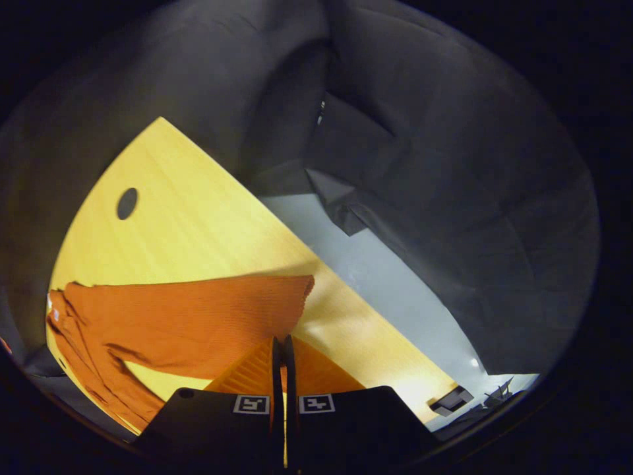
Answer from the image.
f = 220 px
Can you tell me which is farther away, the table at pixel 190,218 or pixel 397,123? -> pixel 397,123
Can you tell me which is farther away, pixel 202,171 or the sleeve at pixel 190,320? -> pixel 202,171
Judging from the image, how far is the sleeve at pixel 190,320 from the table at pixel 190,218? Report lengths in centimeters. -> ~12.4cm
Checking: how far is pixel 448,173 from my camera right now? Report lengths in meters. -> ~0.433m
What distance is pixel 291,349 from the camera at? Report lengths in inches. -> ~4.5in
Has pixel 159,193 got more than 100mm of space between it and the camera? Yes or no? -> yes
